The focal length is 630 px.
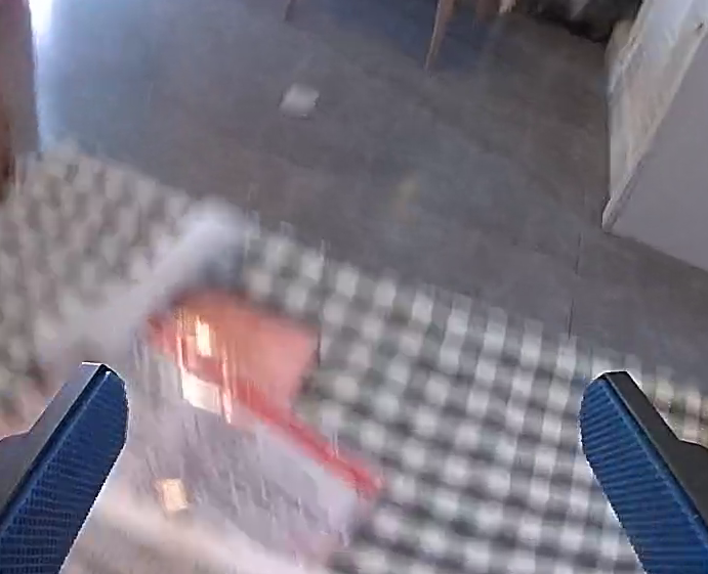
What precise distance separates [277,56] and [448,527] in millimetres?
1429

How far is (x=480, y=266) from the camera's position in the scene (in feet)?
3.640

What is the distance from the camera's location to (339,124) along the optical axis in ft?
4.368

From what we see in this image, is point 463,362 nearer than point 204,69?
Yes

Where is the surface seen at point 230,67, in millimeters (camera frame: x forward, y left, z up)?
(1408, 295, 514)

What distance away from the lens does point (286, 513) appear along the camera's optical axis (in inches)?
9.08

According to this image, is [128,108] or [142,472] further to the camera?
[128,108]

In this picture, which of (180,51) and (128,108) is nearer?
(128,108)

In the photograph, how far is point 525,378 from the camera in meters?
0.298

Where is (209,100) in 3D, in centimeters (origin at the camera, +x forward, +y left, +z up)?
(129.6, 31.3, 39.6)

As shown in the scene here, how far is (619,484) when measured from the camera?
95mm

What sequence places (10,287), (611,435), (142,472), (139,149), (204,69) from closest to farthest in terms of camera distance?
(611,435)
(142,472)
(10,287)
(139,149)
(204,69)

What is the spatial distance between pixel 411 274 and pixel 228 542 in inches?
34.15

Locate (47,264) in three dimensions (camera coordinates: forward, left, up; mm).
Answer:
(286, 151, 7)

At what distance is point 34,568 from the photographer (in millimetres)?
72

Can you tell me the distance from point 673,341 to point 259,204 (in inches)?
31.73

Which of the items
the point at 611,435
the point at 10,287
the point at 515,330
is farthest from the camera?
the point at 515,330

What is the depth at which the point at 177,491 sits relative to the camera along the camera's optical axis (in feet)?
0.742

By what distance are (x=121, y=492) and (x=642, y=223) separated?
1.243 metres

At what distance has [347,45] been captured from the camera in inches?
62.91

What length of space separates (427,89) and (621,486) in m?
1.519

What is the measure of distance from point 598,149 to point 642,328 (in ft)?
1.954

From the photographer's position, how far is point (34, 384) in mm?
245
